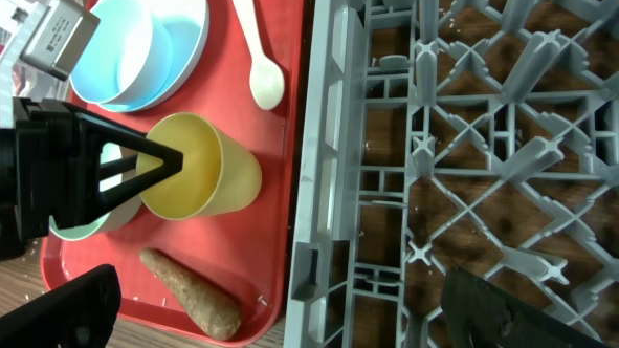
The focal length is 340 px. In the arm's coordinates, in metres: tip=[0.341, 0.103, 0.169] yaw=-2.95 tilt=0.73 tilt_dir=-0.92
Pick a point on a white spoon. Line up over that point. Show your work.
White spoon: at (266, 79)
Going straight down, the gripper lands at: (369, 251)
Error right in the image: about -0.084 m
Error up in the image: about 0.150 m
Image right, in the arm's axes = (cos(yaw), sin(yaw)) = (cos(-2.95), sin(-2.95)) = (-0.982, -0.190)
Image up, in the arm's axes = (-sin(yaw), cos(yaw)) = (0.190, -0.982)
Move = error right * image right + error up * image up = -0.084 * (-0.982, -0.190) + 0.150 * (0.190, -0.982) = (0.111, -0.131) m
New position = tip + move = (0.341, 0.103) + (0.111, -0.131) = (0.452, -0.028) m
Distance to move = sqrt(0.111^2 + (-0.131)^2) = 0.172 m
Lined up to begin with (within 0.02 m)? 0.172 >= 0.02, so no
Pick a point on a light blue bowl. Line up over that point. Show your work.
Light blue bowl: at (122, 69)
Going straight down, the gripper lands at: (369, 251)
Error right in the image: about -0.277 m
Error up in the image: about 0.201 m
Image right, in the arm's axes = (cos(yaw), sin(yaw)) = (cos(-2.95), sin(-2.95)) = (-0.982, -0.190)
Image up, in the arm's axes = (-sin(yaw), cos(yaw)) = (0.190, -0.982)
Move = error right * image right + error up * image up = -0.277 * (-0.982, -0.190) + 0.201 * (0.190, -0.982) = (0.310, -0.145) m
New position = tip + move = (0.341, 0.103) + (0.310, -0.145) = (0.651, -0.042) m
Distance to move = sqrt(0.310^2 + (-0.145)^2) = 0.342 m
Lined up to begin with (within 0.02 m)? 0.342 >= 0.02, so no
